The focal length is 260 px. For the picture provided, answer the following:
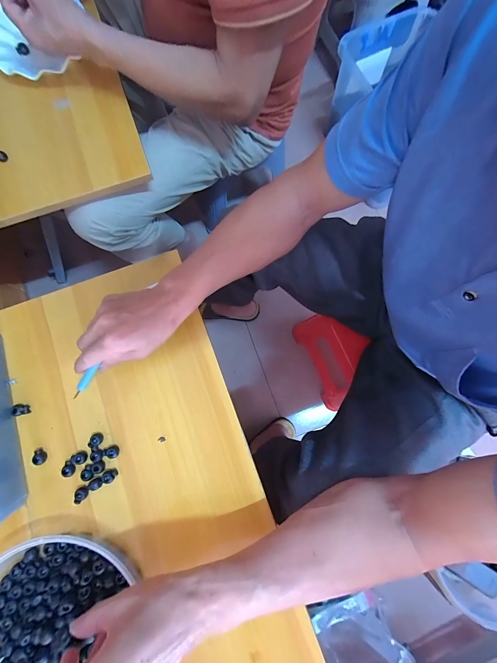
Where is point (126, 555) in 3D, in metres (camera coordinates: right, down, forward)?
(-0.155, 0.285, 0.334)

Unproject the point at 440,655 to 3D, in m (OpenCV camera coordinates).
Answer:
(0.502, 0.848, 0.686)

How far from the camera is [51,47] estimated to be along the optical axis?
0.388m

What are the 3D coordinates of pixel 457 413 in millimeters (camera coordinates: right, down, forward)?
(320, 126, 400)

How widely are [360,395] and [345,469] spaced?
6.46 inches

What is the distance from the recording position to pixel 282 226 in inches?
13.98

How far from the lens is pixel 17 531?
33.7 cm

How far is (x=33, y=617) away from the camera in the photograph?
11.92 inches

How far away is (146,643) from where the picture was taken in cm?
21.4

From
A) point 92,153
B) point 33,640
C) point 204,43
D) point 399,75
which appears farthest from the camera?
point 92,153

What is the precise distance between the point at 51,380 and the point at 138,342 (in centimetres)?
18.0

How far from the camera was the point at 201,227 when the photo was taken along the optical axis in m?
0.929

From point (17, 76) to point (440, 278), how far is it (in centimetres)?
72.6

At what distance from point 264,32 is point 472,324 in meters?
0.424

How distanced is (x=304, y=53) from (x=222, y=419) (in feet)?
2.141

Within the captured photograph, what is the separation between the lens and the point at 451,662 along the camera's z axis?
67.6 cm

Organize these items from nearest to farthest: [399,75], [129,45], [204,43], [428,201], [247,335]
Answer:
[399,75]
[428,201]
[129,45]
[204,43]
[247,335]

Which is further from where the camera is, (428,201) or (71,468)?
(71,468)

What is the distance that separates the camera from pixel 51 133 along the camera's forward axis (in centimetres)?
45.8

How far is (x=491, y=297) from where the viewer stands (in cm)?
23.3

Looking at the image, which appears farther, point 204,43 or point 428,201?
point 204,43

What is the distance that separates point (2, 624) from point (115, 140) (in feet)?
2.417

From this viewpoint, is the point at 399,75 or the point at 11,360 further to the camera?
the point at 11,360
